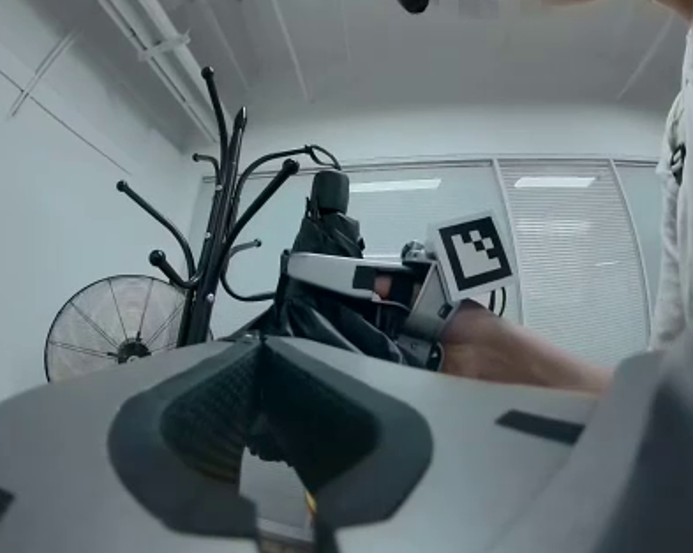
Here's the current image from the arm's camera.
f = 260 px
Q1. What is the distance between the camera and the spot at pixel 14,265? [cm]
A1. 61.0 centimetres

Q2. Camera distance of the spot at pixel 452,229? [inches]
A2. 8.5 inches

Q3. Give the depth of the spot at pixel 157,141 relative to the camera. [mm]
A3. 1518 millimetres

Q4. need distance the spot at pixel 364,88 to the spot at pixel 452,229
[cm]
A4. 222.8 centimetres

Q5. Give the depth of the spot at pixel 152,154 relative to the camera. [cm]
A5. 148.8 centimetres

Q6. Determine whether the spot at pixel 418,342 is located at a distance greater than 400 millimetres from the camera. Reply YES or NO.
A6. NO

